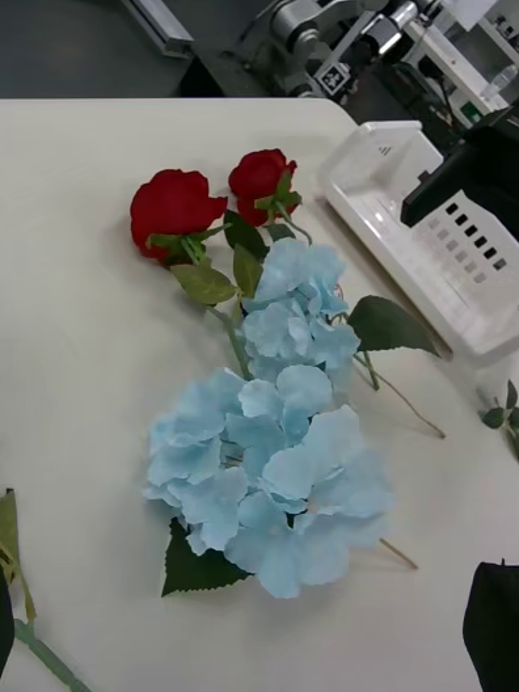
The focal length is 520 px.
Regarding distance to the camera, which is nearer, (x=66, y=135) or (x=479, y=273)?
(x=66, y=135)

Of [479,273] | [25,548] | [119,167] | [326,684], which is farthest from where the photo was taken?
[479,273]

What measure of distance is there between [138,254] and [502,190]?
0.991ft

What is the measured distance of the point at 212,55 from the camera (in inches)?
92.25

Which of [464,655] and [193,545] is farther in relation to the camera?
[464,655]

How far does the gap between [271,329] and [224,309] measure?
0.576 ft

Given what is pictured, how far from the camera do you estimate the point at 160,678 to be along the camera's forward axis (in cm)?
29.7

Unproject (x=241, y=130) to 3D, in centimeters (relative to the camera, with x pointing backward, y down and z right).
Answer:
(-73.0, -31.3, -2.6)

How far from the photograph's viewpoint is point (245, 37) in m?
3.160

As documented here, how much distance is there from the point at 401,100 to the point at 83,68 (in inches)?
130.10

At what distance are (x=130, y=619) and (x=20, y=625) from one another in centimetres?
6.3

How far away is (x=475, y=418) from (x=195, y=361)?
423mm

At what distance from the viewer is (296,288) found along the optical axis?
339mm

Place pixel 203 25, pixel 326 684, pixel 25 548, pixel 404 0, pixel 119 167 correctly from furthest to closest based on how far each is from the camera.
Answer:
1. pixel 203 25
2. pixel 404 0
3. pixel 119 167
4. pixel 326 684
5. pixel 25 548

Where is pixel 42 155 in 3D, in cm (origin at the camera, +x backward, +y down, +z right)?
(-45.9, -17.7, -20.0)

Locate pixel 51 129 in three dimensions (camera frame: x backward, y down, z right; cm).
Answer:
(-48.6, -21.3, -20.4)

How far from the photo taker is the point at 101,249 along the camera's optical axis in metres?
0.443

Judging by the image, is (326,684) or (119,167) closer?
(326,684)

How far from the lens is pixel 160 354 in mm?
422

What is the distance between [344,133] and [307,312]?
77.8cm

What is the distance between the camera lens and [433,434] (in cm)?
60.7

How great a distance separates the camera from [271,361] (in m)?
0.337

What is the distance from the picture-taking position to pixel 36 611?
0.276 metres
